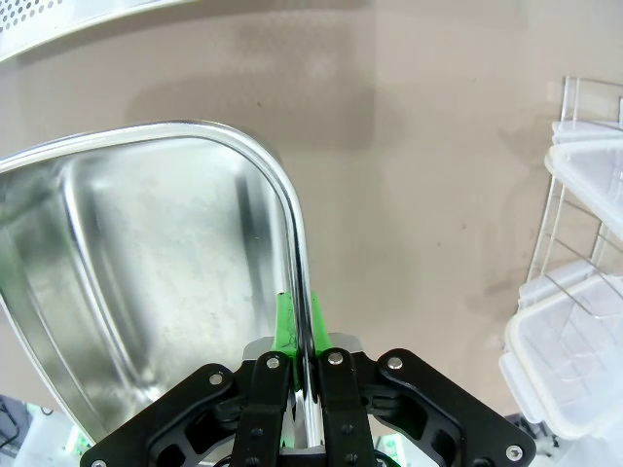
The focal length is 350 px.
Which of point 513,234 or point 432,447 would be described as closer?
point 432,447

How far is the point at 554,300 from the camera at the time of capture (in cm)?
28.2

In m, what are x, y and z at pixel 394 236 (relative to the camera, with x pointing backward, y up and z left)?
(-0.294, 0.003, -0.070)

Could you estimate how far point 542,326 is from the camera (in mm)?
275

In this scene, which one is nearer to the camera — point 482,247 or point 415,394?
point 415,394

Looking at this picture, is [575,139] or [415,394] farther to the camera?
[575,139]

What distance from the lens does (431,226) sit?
0.29m

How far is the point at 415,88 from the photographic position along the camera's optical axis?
0.24 meters

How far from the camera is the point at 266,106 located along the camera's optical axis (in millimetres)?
246

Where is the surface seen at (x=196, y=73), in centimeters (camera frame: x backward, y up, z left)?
(-23.3, 12.4, 8.5)

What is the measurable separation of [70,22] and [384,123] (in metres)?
0.27

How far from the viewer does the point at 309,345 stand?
0.12m

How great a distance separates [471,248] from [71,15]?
0.41 meters

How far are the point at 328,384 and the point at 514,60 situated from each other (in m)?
0.28

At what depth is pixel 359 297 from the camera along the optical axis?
0.32 meters

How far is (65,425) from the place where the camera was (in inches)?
21.99

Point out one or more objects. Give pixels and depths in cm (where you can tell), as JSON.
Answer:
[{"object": "lids", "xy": [585, 292], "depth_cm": 31.5}, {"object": "container", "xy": [135, 282]}]

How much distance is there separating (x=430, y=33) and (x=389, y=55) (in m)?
0.04
